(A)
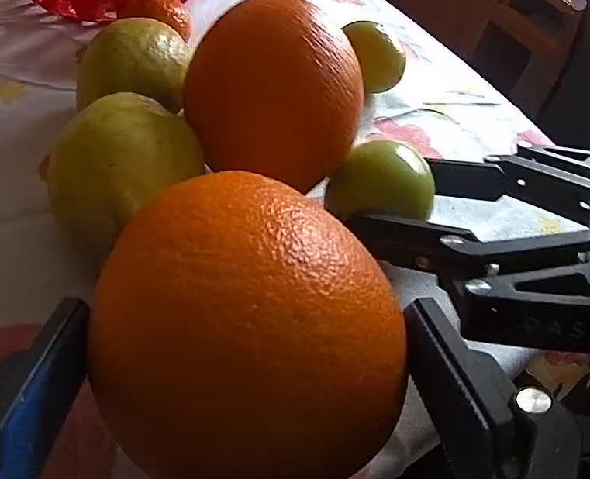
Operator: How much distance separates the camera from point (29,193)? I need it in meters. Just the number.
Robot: 0.186
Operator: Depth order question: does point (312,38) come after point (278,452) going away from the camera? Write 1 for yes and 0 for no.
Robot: 1
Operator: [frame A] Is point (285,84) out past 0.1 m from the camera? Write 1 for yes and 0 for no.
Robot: 1
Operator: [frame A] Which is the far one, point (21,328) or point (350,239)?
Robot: point (21,328)
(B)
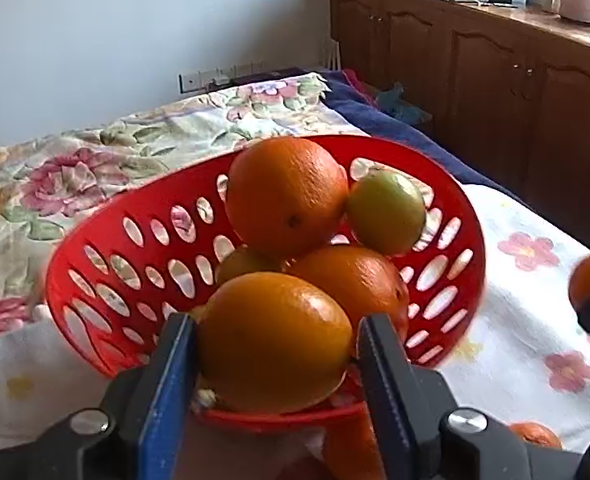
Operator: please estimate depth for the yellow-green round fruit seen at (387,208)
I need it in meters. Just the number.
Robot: 0.282
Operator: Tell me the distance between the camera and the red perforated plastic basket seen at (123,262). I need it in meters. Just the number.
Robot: 0.307
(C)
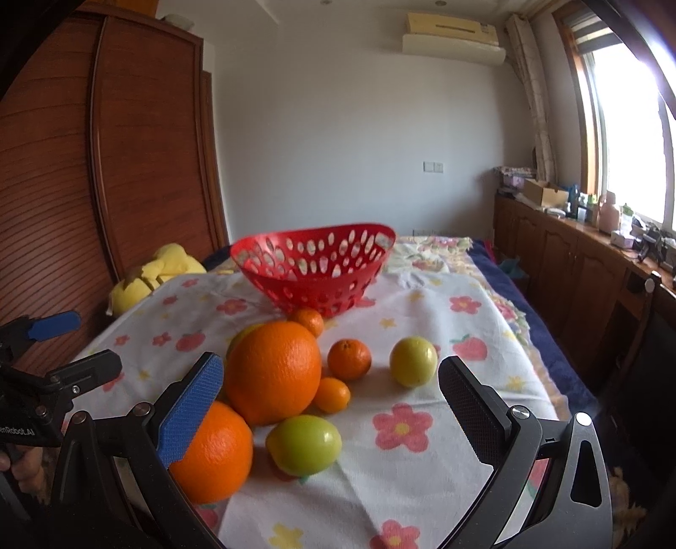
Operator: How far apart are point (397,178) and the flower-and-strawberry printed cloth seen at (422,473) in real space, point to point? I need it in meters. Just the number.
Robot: 2.104
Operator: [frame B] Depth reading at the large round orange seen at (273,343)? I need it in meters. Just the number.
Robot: 0.107
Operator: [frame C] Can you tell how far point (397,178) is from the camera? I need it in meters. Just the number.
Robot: 1.958
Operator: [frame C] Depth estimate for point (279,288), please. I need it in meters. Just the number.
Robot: 0.296
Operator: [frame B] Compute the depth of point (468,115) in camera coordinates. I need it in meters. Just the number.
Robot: 1.618
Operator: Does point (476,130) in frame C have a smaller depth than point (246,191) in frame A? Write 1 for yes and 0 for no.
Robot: 0
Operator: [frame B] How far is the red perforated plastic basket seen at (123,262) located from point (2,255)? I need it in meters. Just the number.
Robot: 0.670
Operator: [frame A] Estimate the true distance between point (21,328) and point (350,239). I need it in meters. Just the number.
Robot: 0.123
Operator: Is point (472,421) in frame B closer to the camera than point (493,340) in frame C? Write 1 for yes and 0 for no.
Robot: 1
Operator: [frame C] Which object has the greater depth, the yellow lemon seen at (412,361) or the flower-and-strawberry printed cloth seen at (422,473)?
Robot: yellow lemon
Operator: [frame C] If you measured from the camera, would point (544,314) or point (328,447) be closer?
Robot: point (328,447)
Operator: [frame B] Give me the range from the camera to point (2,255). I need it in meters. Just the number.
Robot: 0.816
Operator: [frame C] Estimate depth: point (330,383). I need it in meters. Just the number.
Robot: 0.215
